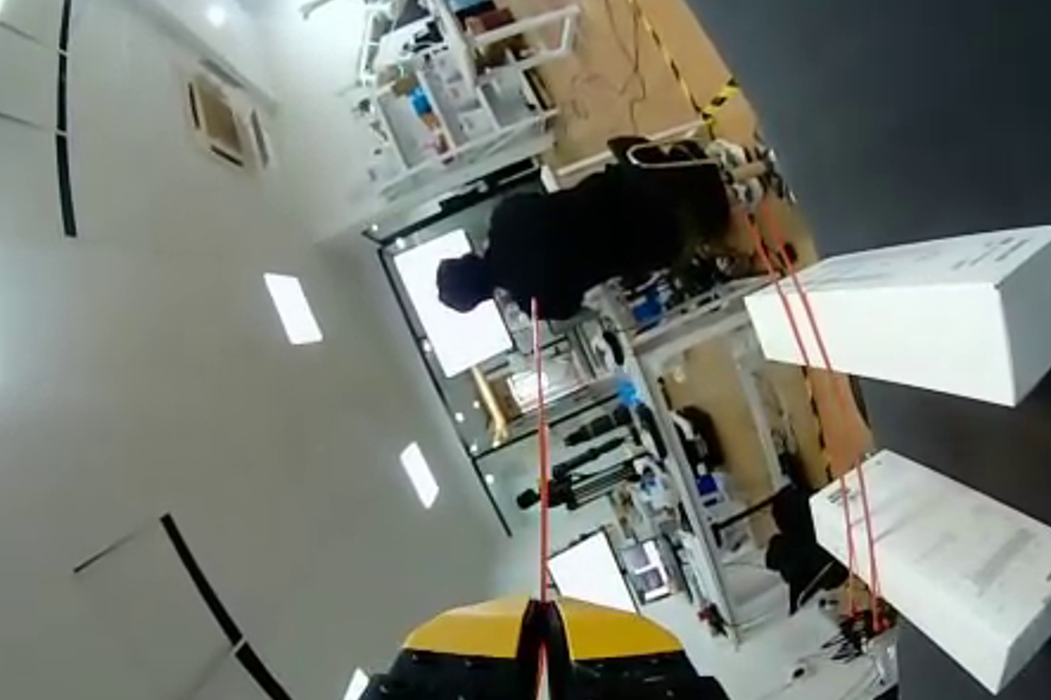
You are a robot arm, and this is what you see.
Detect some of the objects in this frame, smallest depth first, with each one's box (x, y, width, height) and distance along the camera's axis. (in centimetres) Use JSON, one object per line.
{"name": "computer monitor", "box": [391, 230, 121, 147], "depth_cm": 225.5}
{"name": "computer monitor", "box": [548, 529, 88, 83], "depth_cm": 246.2}
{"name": "computer monitor", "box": [622, 539, 52, 66], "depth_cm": 252.4}

